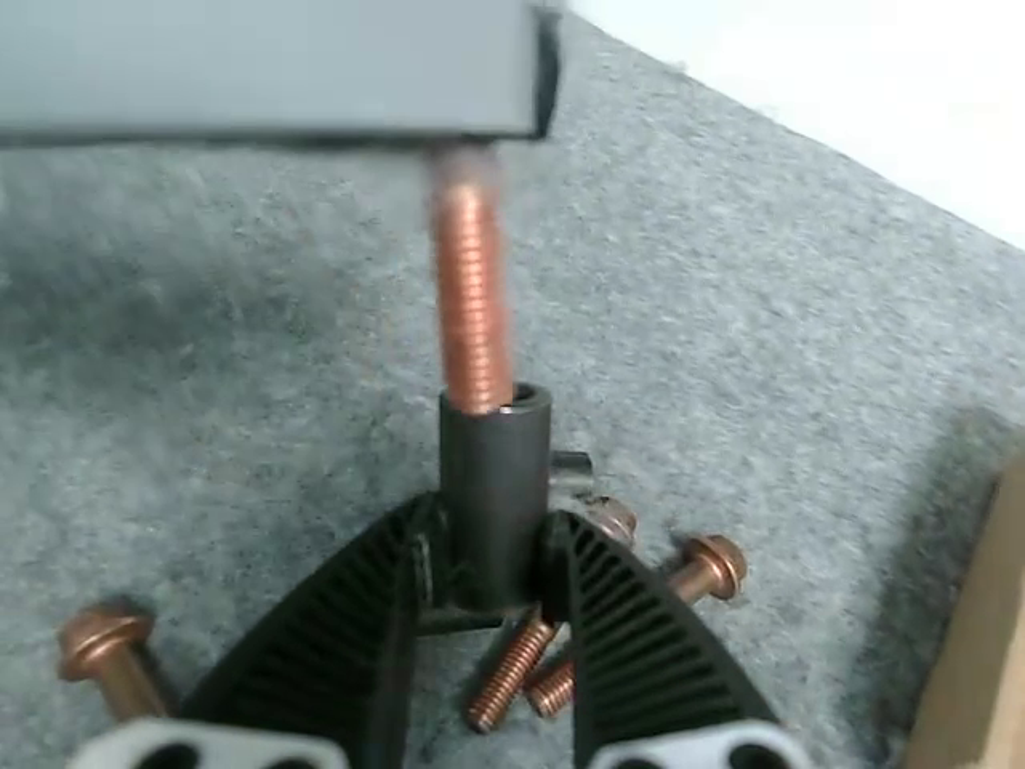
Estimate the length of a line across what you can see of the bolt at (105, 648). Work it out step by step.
Actual span ~ 2.9 cm
Edge pixels: (98, 606), (118, 720)
Apparent span = sqrt((118 - 98)**2 + (720 - 606)**2) = 116 px
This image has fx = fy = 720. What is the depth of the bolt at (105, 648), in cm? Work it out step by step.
Depth = focal length * actual span / apparent span = 720 * 2.9 / 116 = 18.0 cm
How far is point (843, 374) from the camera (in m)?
0.297
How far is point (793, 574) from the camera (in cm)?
22.9
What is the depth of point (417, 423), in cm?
23.9
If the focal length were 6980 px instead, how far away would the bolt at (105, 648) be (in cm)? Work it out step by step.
Depth = focal length * actual span / apparent span = 6980 * 2.9 / 116 = 174.5 cm
